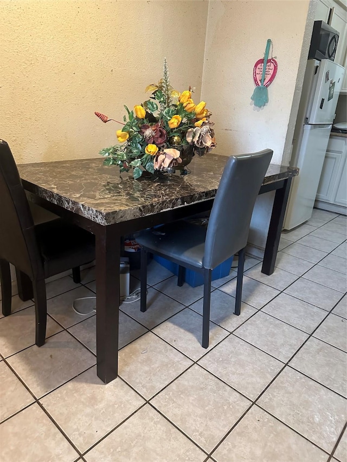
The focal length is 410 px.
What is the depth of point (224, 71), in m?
3.62
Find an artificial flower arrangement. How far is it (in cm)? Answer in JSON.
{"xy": [161, 130], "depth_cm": 230.7}
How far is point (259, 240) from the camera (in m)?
3.73
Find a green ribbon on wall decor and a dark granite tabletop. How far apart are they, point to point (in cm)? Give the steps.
Green ribbon on wall decor: at (262, 89), depth: about 337.2 cm
Dark granite tabletop: at (124, 190), depth: about 218.8 cm
Difference in the image plane: about 136.7 cm
Depth difference = 337.2 - 218.8 = 118.4 cm
Total distance = sqrt(difference in the image plane^2 + depth difference^2) = sqrt(136.7^2 + 118.4^2) = 180.8 cm
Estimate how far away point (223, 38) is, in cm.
355.5
